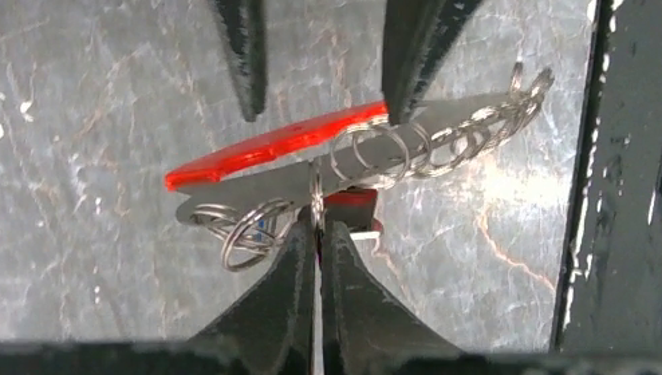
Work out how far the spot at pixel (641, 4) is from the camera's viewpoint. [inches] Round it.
Roughly 12 inches from the viewpoint.
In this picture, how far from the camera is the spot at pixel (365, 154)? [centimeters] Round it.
That's 17 centimeters.
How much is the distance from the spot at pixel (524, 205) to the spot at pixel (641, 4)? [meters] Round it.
Best guess: 0.13 meters.
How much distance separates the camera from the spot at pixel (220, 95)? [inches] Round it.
Around 13 inches.
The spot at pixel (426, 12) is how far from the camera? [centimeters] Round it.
10 centimeters, roughly.
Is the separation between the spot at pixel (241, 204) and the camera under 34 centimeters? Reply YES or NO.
YES
